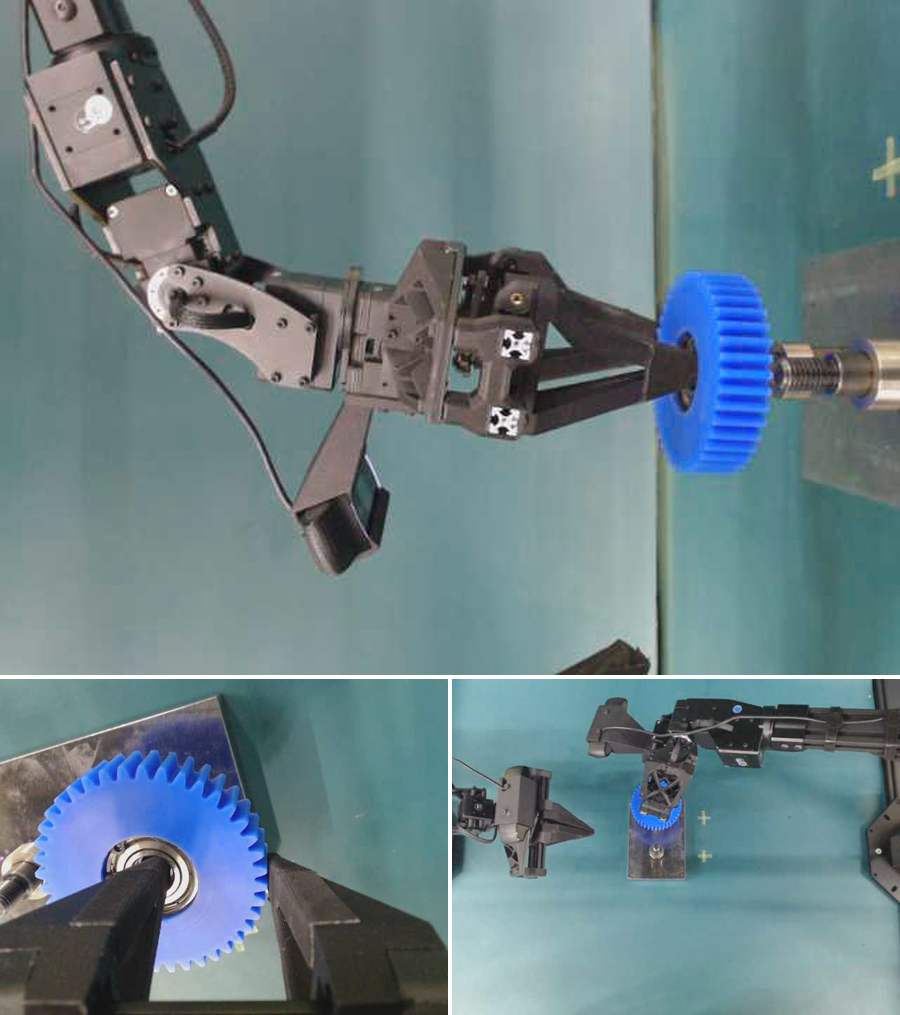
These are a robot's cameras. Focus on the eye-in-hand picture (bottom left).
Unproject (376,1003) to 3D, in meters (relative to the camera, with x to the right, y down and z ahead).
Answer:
(0.027, 0.026, 0.078)

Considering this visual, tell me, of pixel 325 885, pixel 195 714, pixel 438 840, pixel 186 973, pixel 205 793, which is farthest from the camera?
pixel 186 973

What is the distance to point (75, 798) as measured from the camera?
5.86 inches

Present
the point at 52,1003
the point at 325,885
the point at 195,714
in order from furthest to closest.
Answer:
the point at 195,714 → the point at 325,885 → the point at 52,1003

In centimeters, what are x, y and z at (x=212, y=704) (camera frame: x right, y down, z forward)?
(-0.4, -6.9, 21.1)

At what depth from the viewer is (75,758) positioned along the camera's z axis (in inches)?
8.63

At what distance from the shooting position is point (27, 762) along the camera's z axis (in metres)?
0.221

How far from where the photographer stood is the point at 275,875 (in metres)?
0.137

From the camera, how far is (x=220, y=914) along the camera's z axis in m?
0.164

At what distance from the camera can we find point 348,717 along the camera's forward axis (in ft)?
0.729

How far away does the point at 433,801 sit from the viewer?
236mm

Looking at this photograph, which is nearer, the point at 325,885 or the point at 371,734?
the point at 325,885

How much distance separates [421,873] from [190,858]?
0.510 feet

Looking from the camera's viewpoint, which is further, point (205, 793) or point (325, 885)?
point (205, 793)

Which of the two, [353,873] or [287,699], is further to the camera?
[353,873]

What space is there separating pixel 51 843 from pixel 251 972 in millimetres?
169

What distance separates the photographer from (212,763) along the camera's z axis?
21.8cm

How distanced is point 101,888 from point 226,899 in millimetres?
57

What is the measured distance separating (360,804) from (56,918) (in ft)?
0.604

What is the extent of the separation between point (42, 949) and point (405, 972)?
0.064 metres

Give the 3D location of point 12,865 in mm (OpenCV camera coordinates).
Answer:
(-96, 5, 210)

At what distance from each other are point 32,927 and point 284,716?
172 mm

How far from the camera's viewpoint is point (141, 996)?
123mm
